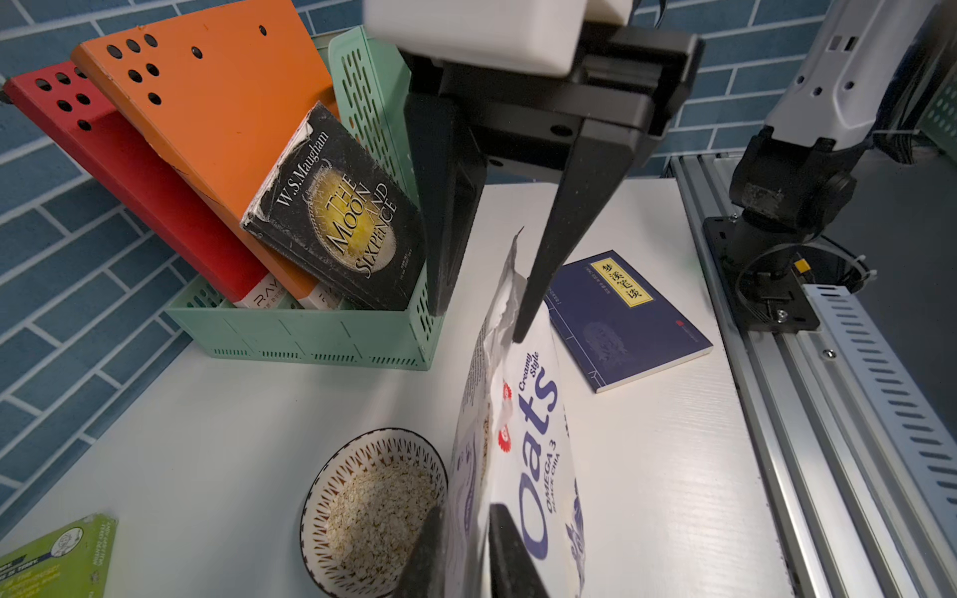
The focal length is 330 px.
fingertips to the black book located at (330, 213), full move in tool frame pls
Left: 13.2 cm, up: 2.8 cm, forward: 27.1 cm.
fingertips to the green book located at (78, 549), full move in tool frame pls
Left: 33.7 cm, down: 20.5 cm, forward: 11.2 cm.
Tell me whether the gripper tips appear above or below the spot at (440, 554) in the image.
Above.
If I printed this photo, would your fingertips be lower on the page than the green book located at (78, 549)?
No.
